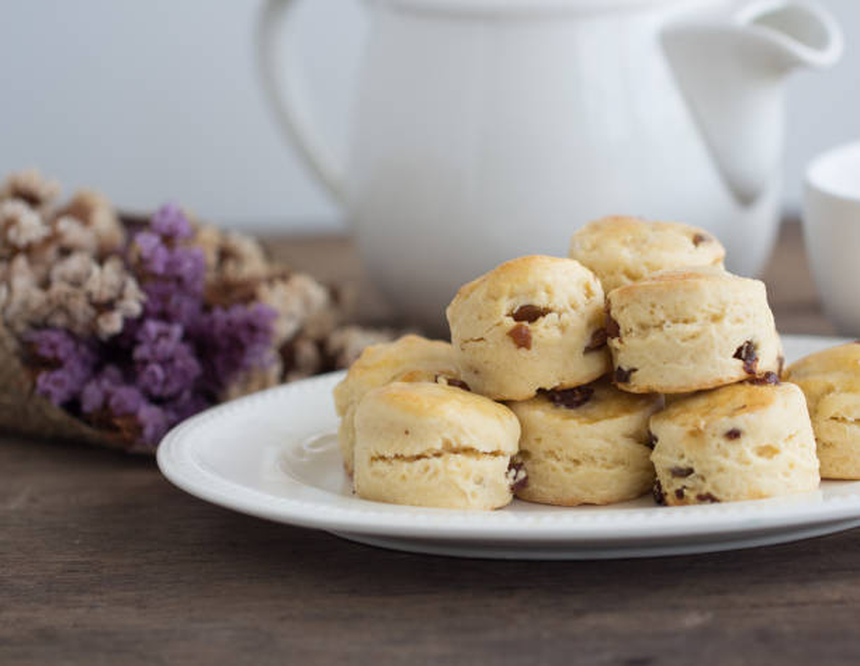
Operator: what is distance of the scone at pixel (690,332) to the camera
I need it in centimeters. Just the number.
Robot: 56.3
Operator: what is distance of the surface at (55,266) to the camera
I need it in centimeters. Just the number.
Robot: 68.6
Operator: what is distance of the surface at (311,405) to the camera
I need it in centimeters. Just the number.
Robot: 66.7
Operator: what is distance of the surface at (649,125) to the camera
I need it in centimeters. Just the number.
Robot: 75.1
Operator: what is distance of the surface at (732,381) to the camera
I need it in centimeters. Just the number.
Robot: 56.5
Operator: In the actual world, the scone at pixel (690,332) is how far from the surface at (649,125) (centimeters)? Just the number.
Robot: 20.6
